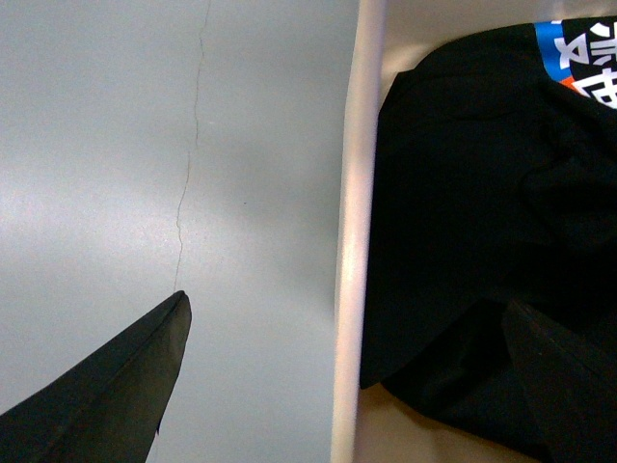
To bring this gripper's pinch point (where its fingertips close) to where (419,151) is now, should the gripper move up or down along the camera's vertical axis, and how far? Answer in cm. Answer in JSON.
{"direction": "up", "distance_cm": 6.4}

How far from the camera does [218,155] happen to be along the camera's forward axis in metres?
0.28

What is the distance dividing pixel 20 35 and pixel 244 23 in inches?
6.24

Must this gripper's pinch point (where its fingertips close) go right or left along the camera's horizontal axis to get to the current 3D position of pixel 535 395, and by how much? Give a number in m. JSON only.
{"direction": "right", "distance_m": 0.043}

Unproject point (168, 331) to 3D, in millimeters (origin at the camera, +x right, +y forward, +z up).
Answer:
(-31, 86, -21)

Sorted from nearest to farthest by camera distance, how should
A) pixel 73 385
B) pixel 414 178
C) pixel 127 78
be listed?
1. pixel 73 385
2. pixel 414 178
3. pixel 127 78

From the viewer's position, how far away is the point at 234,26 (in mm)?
265

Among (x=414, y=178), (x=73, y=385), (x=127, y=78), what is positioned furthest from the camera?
(x=127, y=78)

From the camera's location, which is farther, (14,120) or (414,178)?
(14,120)

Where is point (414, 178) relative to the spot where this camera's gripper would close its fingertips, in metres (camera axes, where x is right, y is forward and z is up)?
(0.046, 0.104, 0.050)

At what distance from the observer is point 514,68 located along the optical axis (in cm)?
20.8

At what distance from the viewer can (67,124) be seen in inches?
10.89

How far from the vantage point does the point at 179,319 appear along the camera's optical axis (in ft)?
0.31

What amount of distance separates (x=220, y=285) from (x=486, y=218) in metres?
0.19

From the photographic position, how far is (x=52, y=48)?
0.886 feet

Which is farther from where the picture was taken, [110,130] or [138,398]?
[110,130]

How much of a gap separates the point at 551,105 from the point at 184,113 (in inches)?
9.07

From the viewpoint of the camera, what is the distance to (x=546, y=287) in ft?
0.69

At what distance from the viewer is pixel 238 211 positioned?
11.04 inches

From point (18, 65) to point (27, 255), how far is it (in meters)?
0.14

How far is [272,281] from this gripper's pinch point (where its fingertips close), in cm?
18.8

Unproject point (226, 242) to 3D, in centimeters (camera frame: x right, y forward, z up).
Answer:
(-6.0, 28.3, -0.4)

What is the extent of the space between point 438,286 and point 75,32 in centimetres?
29.6

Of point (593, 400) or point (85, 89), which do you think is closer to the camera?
point (593, 400)

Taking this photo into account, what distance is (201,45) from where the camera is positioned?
0.27 meters

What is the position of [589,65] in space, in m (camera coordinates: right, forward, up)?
(0.156, 0.212, 0.095)
